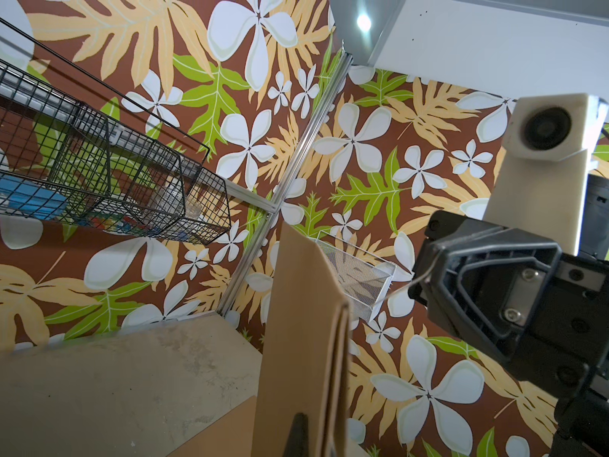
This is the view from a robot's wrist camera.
Query: Which is the far one, the surface at (x=399, y=420) or the surface at (x=148, y=110)?
Options: the surface at (x=148, y=110) | the surface at (x=399, y=420)
Result: the surface at (x=399, y=420)
Query: Report the point-to-point distance between the surface at (x=561, y=55) and the surface at (x=141, y=40).
Options: 163.4 in | 78.8 in | 38.0 in
Result: 38.0 in
Query: Need the closer of the surface at (x=141, y=40) and the surface at (x=561, y=55) to the camera.
Options: the surface at (x=561, y=55) | the surface at (x=141, y=40)
Result: the surface at (x=141, y=40)
Query: What's the distance to the surface at (x=525, y=285) from the camera position?
Options: 11.2 in | 5.2 in
Result: 5.2 in
Query: I want to know how far the surface at (x=495, y=153) is from the camera.
Options: 25.4 in | 50.2 in
Result: 25.4 in
